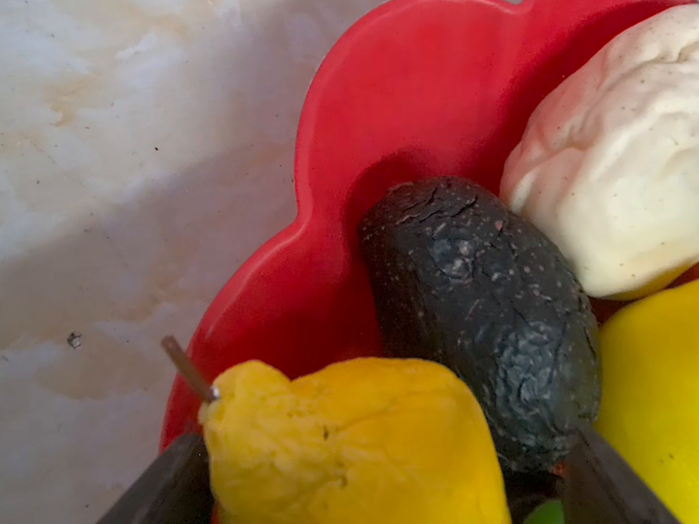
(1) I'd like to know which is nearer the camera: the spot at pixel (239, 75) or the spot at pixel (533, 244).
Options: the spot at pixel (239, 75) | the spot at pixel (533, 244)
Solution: the spot at pixel (533, 244)
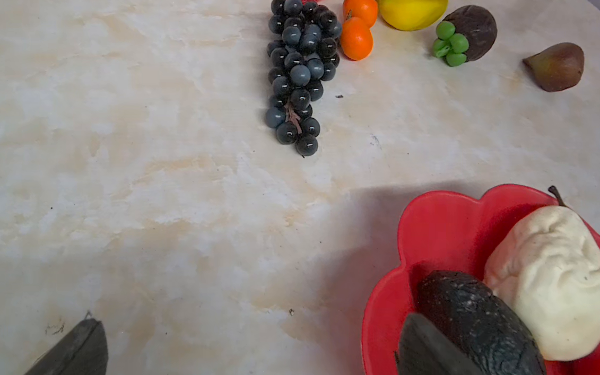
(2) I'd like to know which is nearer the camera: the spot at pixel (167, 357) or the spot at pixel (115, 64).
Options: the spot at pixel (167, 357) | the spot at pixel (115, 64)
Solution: the spot at pixel (167, 357)
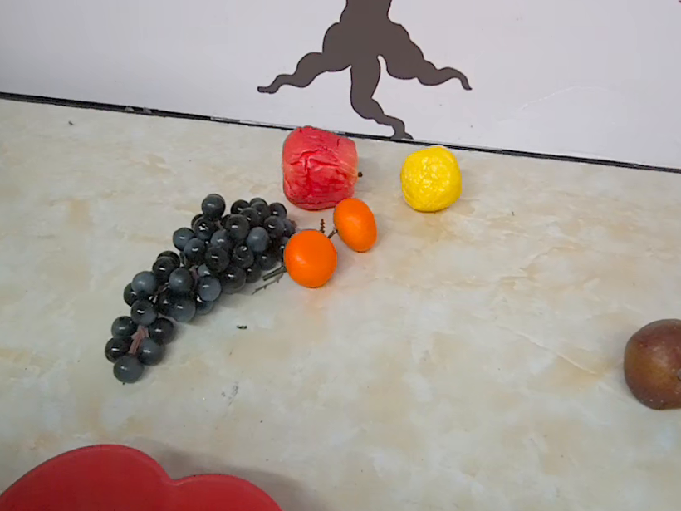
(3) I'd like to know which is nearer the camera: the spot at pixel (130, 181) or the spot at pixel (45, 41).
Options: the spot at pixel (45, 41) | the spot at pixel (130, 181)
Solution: the spot at pixel (130, 181)
